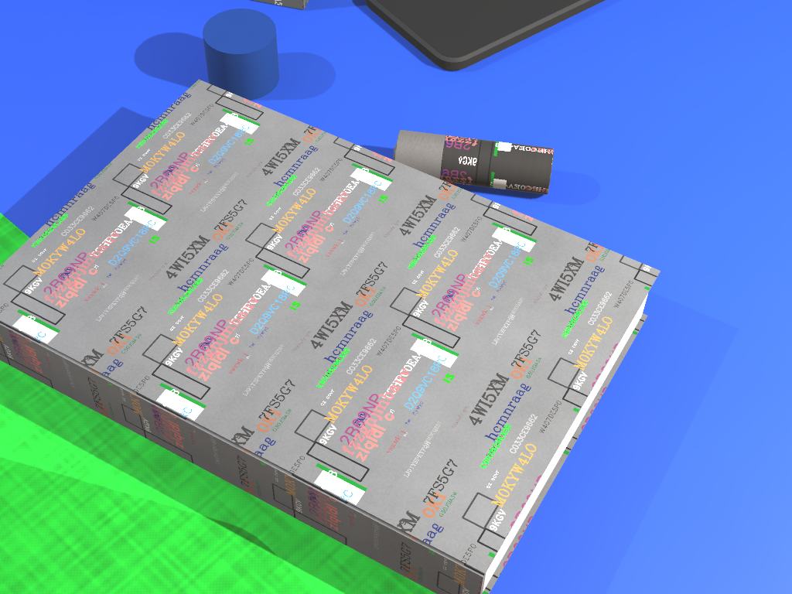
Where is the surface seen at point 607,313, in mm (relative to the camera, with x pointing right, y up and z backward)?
(82, -6, -465)

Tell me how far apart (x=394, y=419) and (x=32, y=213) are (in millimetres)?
208

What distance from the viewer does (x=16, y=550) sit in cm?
42.8

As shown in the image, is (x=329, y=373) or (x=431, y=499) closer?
(x=431, y=499)

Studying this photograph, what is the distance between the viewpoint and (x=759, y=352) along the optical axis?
0.49 metres

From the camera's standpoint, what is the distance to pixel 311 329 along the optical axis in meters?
0.46

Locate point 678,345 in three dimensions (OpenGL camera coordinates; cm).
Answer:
(11.6, -2.0, -49.5)

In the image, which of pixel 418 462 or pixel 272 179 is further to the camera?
pixel 272 179

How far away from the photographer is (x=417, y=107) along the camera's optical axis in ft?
1.92

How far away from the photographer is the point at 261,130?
52.8 centimetres

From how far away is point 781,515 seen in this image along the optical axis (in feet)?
1.46

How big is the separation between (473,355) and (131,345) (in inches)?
5.04

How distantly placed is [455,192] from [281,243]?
0.08 m

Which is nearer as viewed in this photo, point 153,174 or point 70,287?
point 70,287

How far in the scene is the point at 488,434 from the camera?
429 millimetres

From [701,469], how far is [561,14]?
0.27 m

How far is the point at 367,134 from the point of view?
573 mm

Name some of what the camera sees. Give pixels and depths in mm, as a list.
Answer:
- battery (476, 161): 536 mm
